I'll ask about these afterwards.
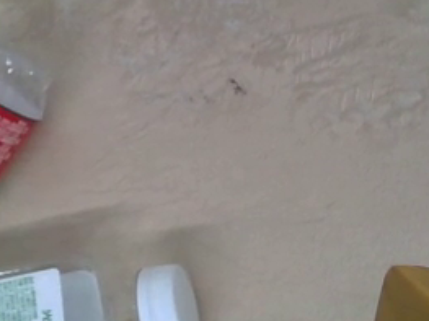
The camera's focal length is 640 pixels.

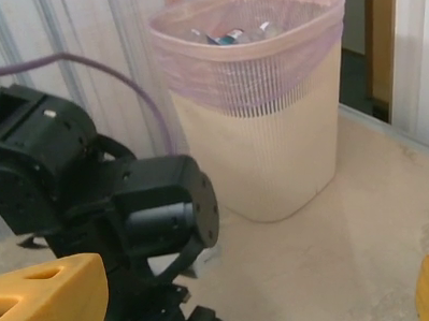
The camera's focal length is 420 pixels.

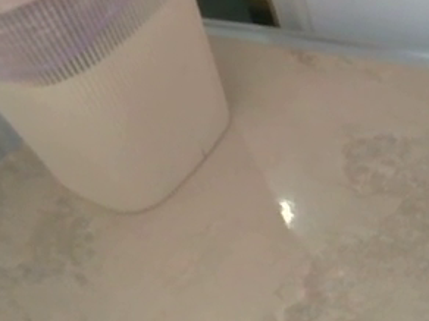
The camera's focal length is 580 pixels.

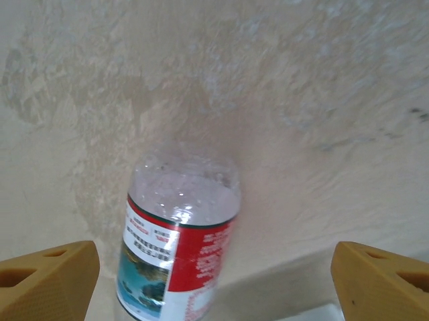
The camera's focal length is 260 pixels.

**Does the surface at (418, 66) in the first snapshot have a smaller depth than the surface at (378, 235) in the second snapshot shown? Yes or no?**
Yes.

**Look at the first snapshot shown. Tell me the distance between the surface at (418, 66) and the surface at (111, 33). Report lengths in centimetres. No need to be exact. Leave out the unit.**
16

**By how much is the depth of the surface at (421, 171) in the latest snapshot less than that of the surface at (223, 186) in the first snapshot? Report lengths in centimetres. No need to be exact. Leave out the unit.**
19

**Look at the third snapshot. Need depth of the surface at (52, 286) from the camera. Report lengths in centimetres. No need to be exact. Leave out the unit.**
62

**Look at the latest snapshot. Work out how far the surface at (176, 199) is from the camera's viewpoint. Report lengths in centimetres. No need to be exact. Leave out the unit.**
12

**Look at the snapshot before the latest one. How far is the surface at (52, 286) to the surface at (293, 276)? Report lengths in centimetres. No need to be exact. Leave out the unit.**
26

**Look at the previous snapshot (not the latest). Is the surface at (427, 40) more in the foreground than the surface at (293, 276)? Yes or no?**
No.

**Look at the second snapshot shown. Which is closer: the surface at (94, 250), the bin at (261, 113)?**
surface at (94, 250)

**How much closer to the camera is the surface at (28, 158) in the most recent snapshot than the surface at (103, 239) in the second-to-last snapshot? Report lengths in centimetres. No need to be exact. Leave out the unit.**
39

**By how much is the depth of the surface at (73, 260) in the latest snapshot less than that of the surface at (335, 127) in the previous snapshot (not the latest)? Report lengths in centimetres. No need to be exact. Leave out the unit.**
57

